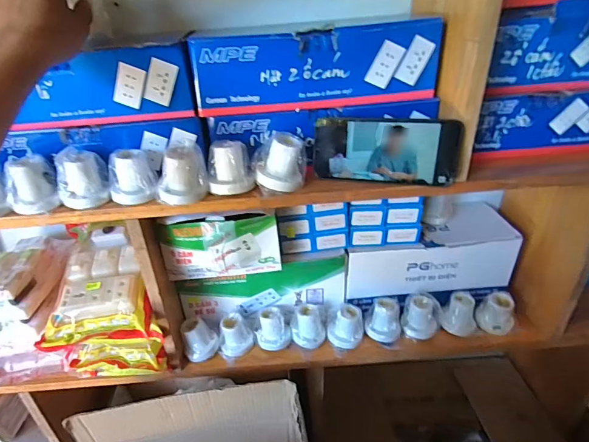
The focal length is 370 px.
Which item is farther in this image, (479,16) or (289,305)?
(289,305)

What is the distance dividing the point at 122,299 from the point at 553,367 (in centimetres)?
82.6

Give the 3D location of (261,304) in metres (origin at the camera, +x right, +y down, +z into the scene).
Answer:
(-0.057, 0.141, 0.632)

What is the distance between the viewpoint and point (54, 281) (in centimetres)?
56.4

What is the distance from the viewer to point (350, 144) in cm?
46.0

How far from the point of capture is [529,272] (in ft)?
2.186

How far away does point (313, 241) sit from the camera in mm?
595

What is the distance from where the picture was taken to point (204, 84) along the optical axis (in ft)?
1.431

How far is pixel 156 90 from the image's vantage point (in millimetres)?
427

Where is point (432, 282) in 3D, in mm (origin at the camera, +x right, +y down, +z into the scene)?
(231, 104, 650)

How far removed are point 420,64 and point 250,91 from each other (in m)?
0.204

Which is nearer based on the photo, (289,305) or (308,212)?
(308,212)

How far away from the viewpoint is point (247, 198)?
0.452 meters

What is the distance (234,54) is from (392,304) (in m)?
0.451

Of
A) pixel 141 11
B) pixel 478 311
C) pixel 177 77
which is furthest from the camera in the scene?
pixel 478 311

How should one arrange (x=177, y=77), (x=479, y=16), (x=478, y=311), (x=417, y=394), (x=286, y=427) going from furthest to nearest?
(x=417, y=394), (x=478, y=311), (x=286, y=427), (x=177, y=77), (x=479, y=16)

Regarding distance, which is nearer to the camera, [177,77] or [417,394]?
[177,77]

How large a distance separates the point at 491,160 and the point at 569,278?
232mm

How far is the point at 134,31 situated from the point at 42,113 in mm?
187

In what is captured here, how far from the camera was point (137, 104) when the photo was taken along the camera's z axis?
0.436m

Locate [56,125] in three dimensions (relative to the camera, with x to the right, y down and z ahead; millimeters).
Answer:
(-285, -113, 430)

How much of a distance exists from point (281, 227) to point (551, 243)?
0.422 m

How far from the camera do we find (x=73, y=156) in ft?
1.390
